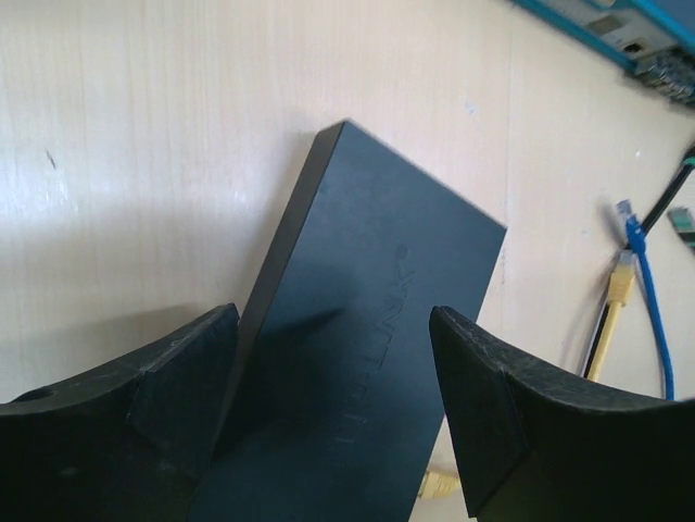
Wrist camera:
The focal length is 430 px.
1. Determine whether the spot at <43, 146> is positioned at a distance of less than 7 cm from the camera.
no
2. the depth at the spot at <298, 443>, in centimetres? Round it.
15 cm or so.
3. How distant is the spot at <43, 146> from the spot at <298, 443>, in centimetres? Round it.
About 13 cm, straight-line.
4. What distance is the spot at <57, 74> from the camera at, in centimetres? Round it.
Maybe 13 cm.
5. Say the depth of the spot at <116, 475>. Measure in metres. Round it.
Around 0.08 m.
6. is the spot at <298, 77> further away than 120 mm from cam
yes
